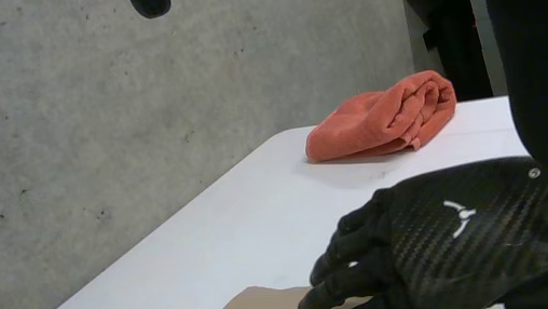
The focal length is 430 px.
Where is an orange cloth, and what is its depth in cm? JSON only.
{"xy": [386, 118], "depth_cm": 61.4}
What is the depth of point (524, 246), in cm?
19.1
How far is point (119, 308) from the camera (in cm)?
53.1
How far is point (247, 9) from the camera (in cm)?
99.6
